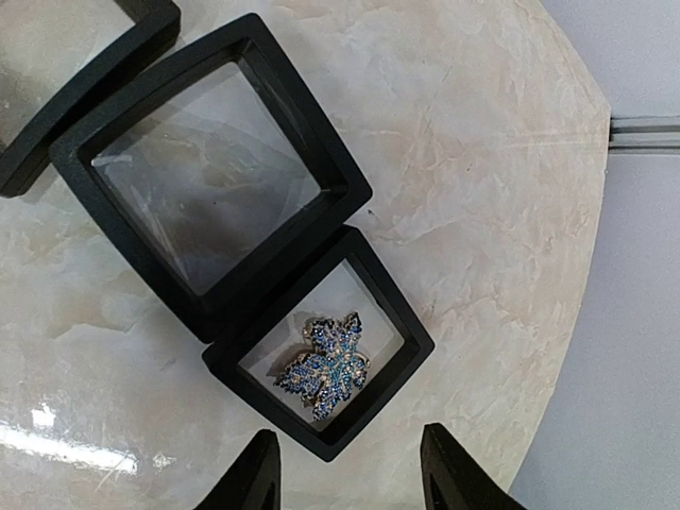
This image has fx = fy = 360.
How far would my fingertips travel in a straight line to get to the brooch (cm)? -> 4.1 cm.
